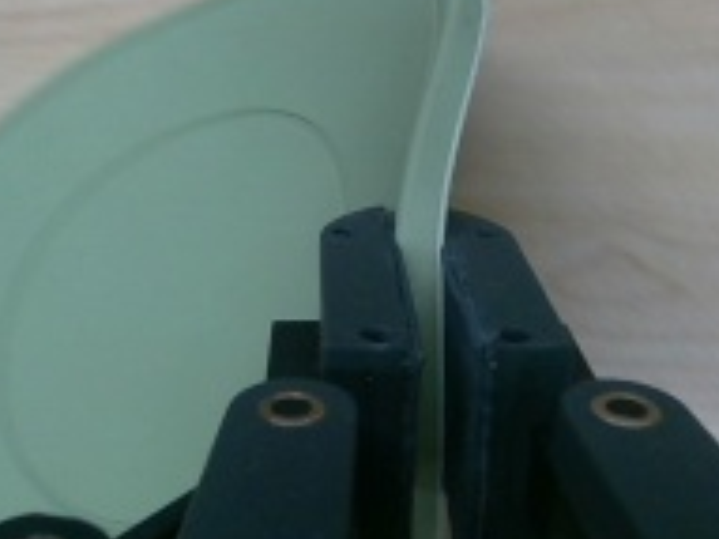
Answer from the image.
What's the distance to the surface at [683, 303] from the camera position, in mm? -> 140mm
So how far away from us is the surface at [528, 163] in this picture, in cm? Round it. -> 16cm
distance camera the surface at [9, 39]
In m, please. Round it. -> 0.22m
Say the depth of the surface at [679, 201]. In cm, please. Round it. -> 15cm
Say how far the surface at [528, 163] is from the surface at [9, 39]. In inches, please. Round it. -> 6in
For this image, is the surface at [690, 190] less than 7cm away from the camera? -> no
